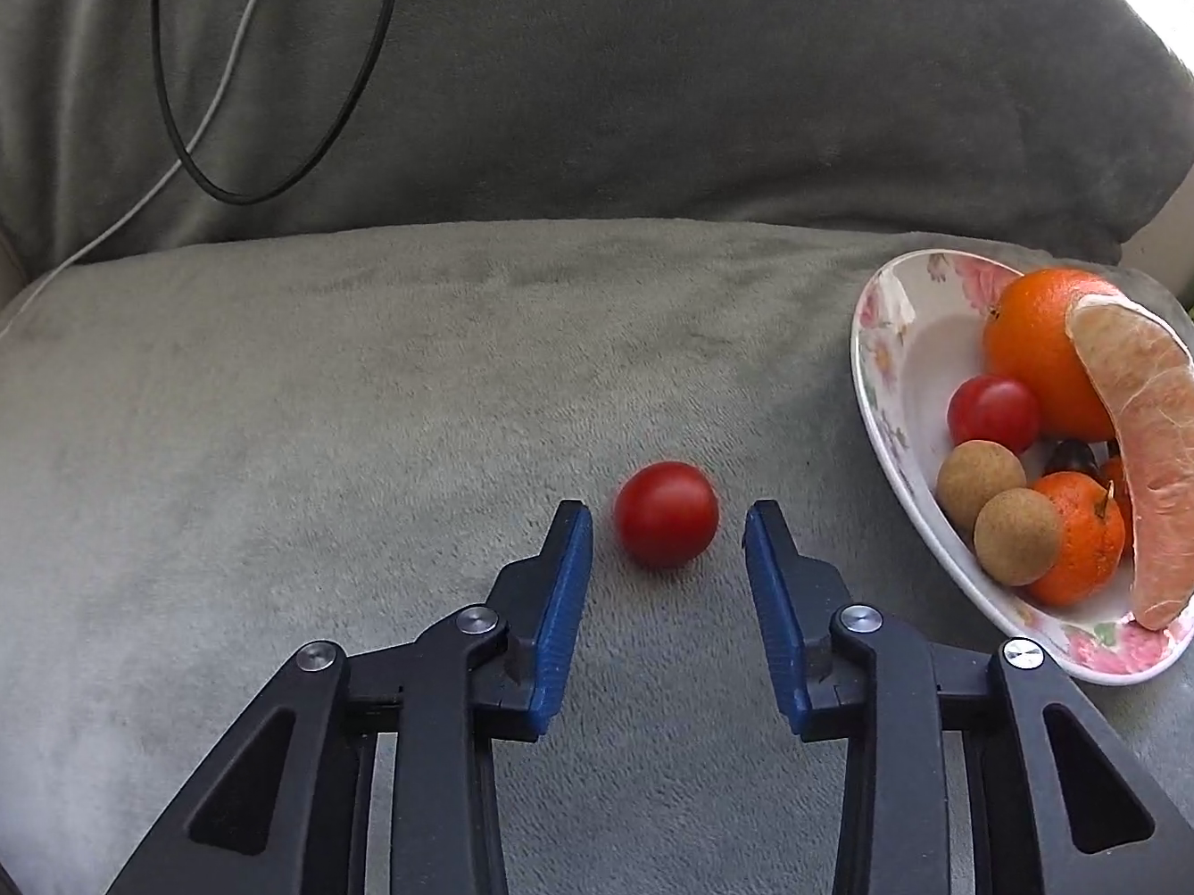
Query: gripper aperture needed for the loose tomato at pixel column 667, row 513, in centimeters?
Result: 2.6 centimeters
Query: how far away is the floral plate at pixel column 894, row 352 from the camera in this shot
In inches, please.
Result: 6.6 inches
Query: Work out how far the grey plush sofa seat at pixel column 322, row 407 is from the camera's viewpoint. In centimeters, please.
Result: 13.7 centimeters
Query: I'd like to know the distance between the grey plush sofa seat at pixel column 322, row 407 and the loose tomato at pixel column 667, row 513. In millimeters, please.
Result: 104 millimeters
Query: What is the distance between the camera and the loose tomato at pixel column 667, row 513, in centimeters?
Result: 12.3 centimeters
